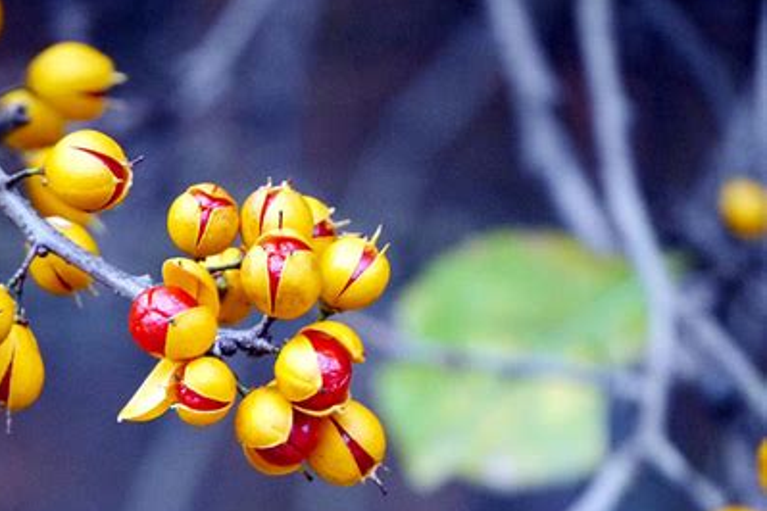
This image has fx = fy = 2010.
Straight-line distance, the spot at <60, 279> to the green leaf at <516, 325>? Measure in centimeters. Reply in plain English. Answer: The direct distance between the spot at <60, 279> and the green leaf at <516, 325> works out to 10.1 centimeters.
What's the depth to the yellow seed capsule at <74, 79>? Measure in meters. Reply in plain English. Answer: The estimated depth of the yellow seed capsule at <74, 79> from the camera is 0.183 meters.
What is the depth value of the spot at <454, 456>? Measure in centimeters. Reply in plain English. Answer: The camera is separated from the spot at <454, 456> by 24.6 centimeters.
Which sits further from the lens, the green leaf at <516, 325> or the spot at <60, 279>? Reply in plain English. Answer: Of the spot at <60, 279> and the green leaf at <516, 325>, the more remote from the camera is the green leaf at <516, 325>.
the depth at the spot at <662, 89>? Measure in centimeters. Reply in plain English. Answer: The spot at <662, 89> has a depth from the camera of 29.0 centimeters.
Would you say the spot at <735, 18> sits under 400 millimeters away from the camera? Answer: Yes
